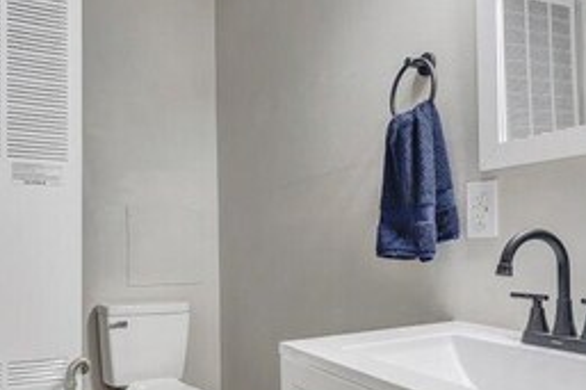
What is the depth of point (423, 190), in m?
1.306
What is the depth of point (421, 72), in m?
1.381
